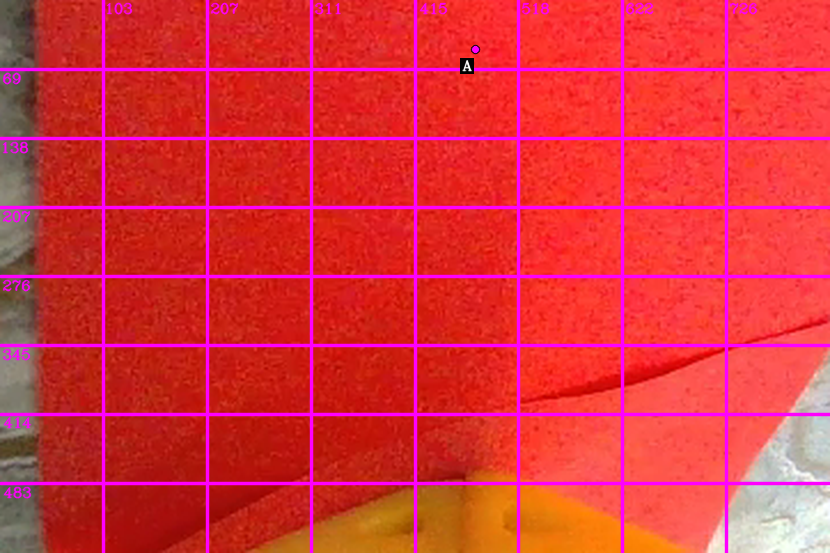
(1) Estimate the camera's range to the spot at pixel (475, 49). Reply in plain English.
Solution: The distance between the lens and the spot at pixel (475, 49) is 0.064 meters.
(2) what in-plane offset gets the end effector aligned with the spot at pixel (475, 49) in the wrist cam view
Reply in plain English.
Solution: Aligning the claw with the spot at pixel (475, 49) in the gripper frame takes 0.001 meters right and 0.053 meters up.
